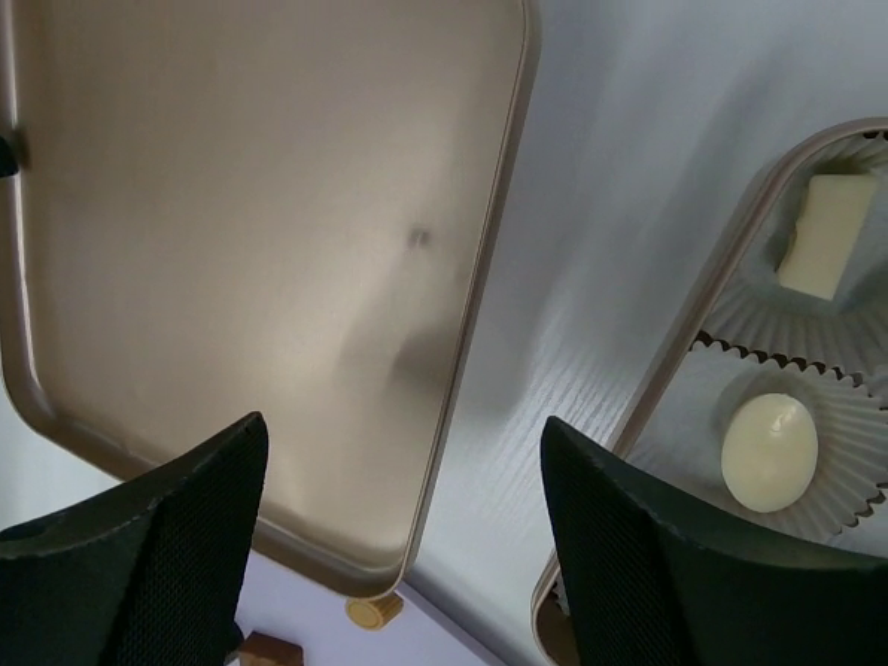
The left/right gap between the gripper fingers and the tray near (243, 222) measures 50 mm left.
Relative to the camera, the tray near (243, 222) sits at a depth of 181 mm.
